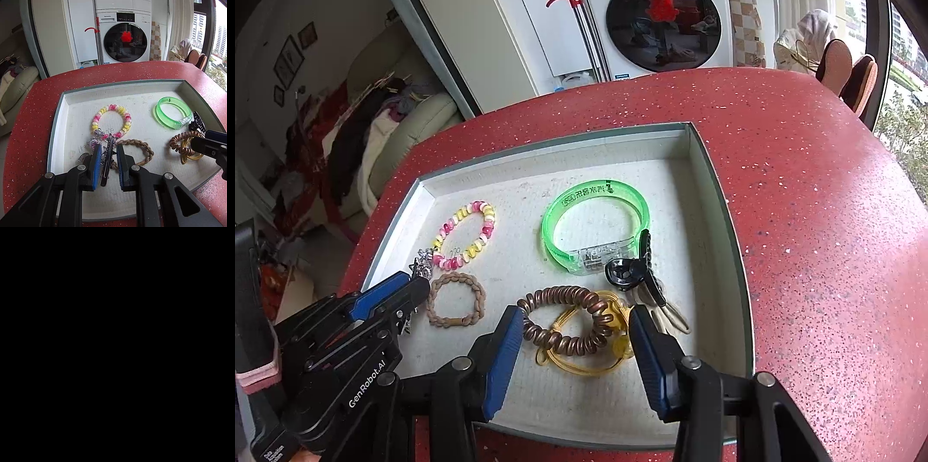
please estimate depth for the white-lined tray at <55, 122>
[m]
Roughly 0.150m.

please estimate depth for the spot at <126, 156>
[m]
Roughly 0.095m.

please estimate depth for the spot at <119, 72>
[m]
Roughly 0.318m.

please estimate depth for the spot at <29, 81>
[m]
Roughly 0.627m.

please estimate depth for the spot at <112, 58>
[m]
Roughly 1.129m.

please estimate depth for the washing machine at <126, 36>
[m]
Roughly 0.950m.

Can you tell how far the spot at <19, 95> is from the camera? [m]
Roughly 0.546m.

